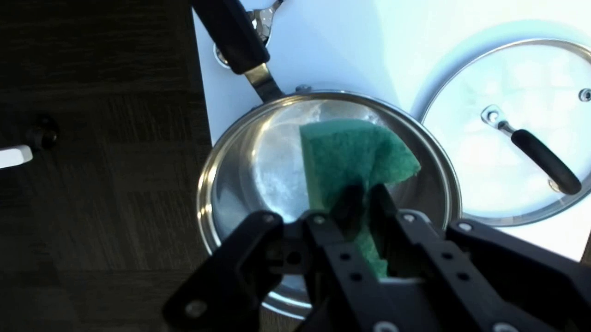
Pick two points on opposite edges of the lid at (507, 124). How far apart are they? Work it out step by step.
True span ≈ 16.3 cm
Opposite edges: (507, 44), (507, 225)
Span in pixels = 225 - 44 = 181 px
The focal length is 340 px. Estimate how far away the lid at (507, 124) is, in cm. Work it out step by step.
Distance from the camera = focal length × true span / span in pixels = 340 × 16.3 / 181 = 30.6 cm
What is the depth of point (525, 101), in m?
0.28
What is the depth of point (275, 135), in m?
0.28
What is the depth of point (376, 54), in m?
0.28
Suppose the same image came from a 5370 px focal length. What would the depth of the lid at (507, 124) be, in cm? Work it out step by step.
Distance from the camera = focal length × true span / span in pixels = 5370 × 16.3 / 181 = 483.6 cm
